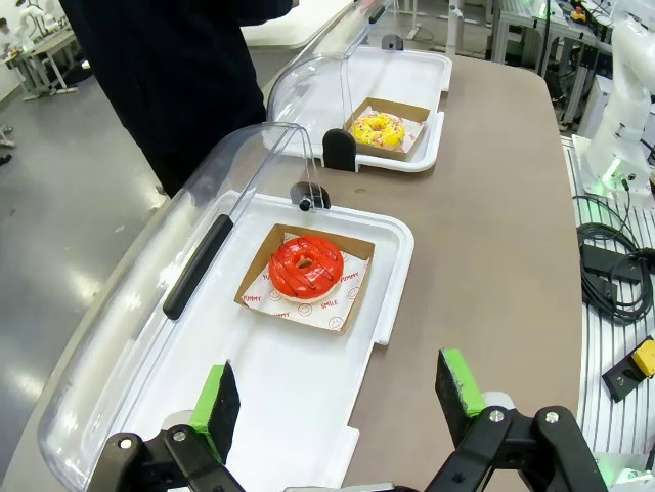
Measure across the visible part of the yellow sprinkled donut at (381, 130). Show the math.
Actual size ~ 8.7 cm
Opposite edges: (354, 131), (404, 131)
Size in pixels = 404 - 354 = 50 px
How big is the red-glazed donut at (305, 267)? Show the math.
Actual size ~ 9.0 cm
Opposite edges: (269, 268), (342, 268)
Size in pixels = 342 - 269 = 73 px
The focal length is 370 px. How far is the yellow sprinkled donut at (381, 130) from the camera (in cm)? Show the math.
Depth = focal length * actual size / size in pixels = 370 * 8.7 / 50 = 64.4 cm
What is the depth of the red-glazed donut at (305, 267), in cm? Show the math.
Depth = focal length * actual size / size in pixels = 370 * 9.0 / 73 = 45.6 cm
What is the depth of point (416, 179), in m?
0.580
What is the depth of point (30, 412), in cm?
121.9
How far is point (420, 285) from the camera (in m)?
0.465
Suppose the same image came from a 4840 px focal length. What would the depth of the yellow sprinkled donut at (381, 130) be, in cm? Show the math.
Depth = focal length * actual size / size in pixels = 4840 * 8.7 / 50 = 842.2 cm
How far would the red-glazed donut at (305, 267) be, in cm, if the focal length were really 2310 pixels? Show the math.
Depth = focal length * actual size / size in pixels = 2310 * 9.0 / 73 = 284.8 cm
